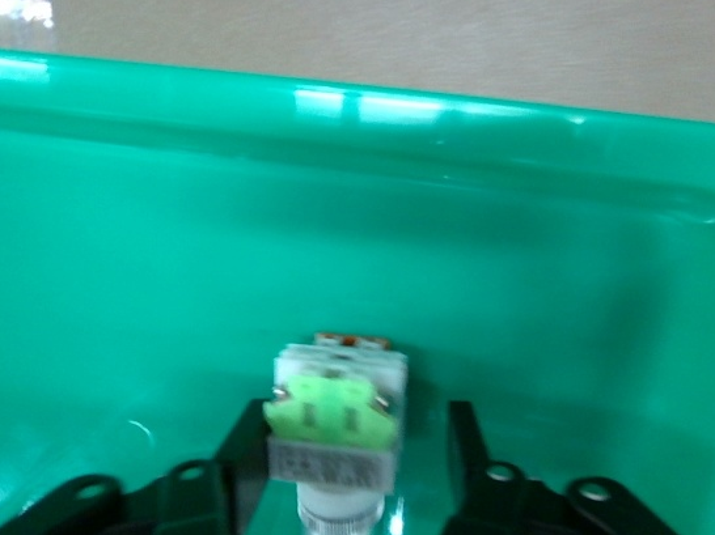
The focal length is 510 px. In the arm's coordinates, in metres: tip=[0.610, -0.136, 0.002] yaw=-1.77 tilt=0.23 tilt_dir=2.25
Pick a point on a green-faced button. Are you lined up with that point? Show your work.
Green-faced button: pixel (334, 419)
Going straight down, the gripper lands at: (359, 426)
Gap right in the picture ≈ -0.002 m
Gap up in the picture ≈ 0.018 m
Picture right, in the arm's axes = (cos(yaw), sin(yaw)) = (cos(-1.77), sin(-1.77)) = (-0.198, -0.980)
Picture up, in the arm's axes = (-sin(yaw), cos(yaw)) = (0.980, -0.198)
Move = gap right × picture right + gap up × picture up = -0.002 × (-0.198, -0.980) + 0.018 × (0.980, -0.198) = (0.018, -0.002) m
Target = tip + move = (0.610, -0.136) + (0.018, -0.002) = (0.628, -0.138) m
Distance to move = √(0.018² + (-0.002)²) = 0.018 m
Lined up (within 0.02 m)? 0.018 < 0.02, so yes
